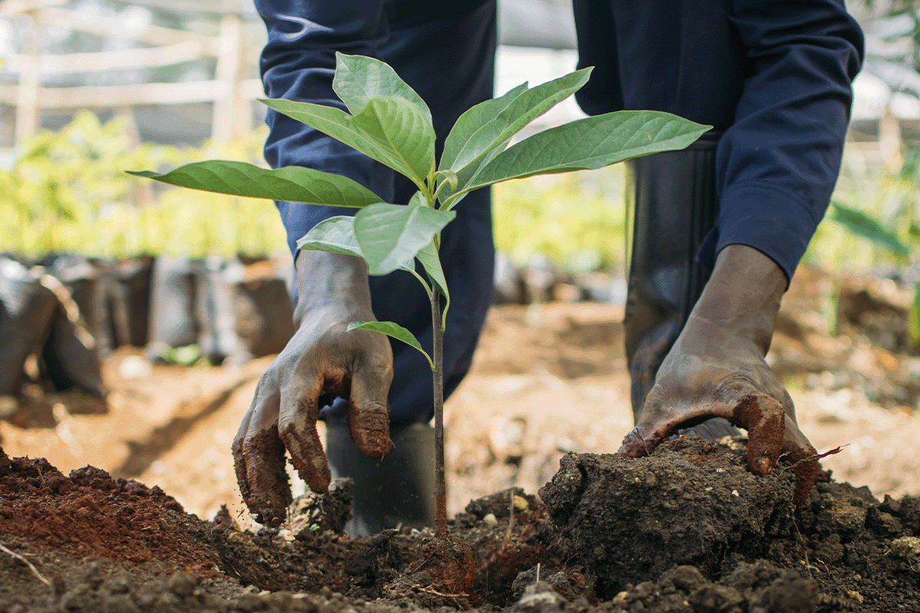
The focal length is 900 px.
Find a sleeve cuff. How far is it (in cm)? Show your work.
Pixel: (762, 225)
Endpoints: (707, 234), (819, 221)
Span in the image = √((819 - 707)² + (234 - 221)²) = 113 px
Physical span ≈ 9.8 cm
Distance from the camera = focal length × physical span / span in the image = 900 × 9.8 / 113 = 78.1 cm
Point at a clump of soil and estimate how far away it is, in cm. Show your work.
Pixel: (665, 509)
Endpoints: (553, 516), (790, 502)
Span in the image = √((790 - 553)² + (516 - 502)²) = 237 px
Physical span ≈ 17.0 cm
Distance from the camera = focal length × physical span / span in the image = 900 × 17.0 / 237 = 64.6 cm
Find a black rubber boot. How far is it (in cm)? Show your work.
Pixel: (668, 261)
Endpoints: (677, 151), (680, 432)
Span in the image = √((680 - 677)² + (432 - 151)²) = 281 px
Physical span ≈ 31.0 cm
Distance from the camera = focal length × physical span / span in the image = 900 × 31.0 / 281 = 99.3 cm
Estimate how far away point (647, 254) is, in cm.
101.7
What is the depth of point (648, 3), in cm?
95.6
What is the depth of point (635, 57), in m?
0.99
